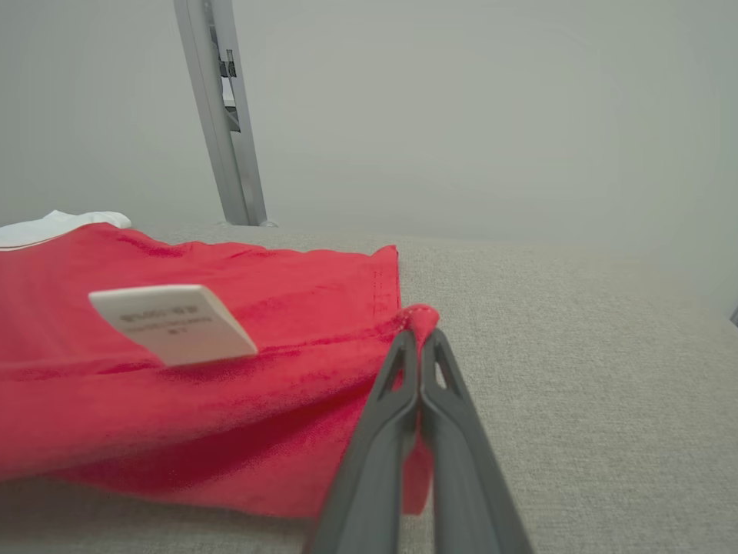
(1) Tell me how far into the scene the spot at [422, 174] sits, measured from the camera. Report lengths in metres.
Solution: 0.626 m
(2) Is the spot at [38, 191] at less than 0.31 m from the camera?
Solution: No
